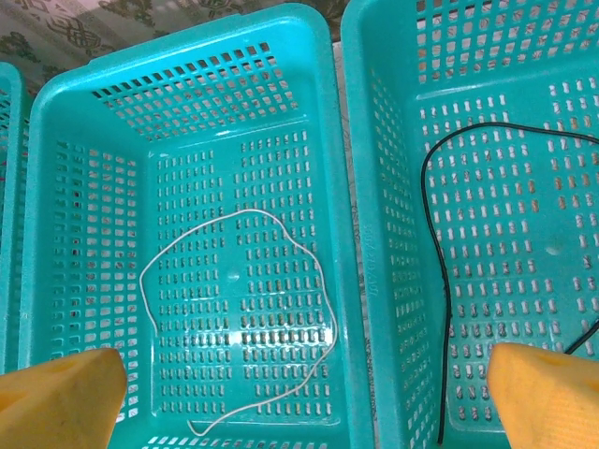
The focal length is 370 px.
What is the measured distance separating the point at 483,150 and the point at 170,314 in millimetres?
322

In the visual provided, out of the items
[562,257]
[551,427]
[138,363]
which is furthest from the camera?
[138,363]

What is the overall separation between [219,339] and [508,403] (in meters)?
0.294

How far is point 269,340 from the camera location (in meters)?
0.327

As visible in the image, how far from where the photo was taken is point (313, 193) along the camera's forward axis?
1.092ft

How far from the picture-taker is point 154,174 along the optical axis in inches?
15.25

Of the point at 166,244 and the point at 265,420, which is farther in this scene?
the point at 166,244

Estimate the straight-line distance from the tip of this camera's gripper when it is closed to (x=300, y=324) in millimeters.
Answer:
234

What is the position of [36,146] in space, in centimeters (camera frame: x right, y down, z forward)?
(-22.2, -6.5, 30.2)

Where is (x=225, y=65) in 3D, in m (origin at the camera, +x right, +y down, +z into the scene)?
(-0.061, -0.126, 0.289)

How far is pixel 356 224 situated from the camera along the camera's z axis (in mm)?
224

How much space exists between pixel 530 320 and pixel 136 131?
385mm

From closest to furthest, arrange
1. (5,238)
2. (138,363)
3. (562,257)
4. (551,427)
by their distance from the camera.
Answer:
(551,427), (562,257), (5,238), (138,363)

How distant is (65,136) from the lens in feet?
1.052

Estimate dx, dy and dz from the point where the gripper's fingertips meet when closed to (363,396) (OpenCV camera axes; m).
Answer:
(0.033, 0.059, 0.107)

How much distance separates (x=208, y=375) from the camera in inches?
13.33

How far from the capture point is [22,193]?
1.022 feet

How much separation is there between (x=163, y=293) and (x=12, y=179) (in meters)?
0.162

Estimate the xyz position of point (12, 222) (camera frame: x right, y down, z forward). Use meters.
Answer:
(-0.240, -0.002, 0.299)

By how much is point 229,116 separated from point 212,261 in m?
0.140

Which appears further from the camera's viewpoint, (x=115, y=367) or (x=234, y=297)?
(x=234, y=297)

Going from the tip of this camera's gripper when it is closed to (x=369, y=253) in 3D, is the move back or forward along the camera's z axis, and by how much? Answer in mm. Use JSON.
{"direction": "forward", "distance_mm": 116}

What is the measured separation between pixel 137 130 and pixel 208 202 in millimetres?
101

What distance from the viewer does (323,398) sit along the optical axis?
0.305m

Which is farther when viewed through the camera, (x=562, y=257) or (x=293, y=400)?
(x=293, y=400)

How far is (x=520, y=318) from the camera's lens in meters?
0.273

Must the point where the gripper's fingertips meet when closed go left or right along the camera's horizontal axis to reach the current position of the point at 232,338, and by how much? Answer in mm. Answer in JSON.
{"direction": "left", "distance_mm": 66}
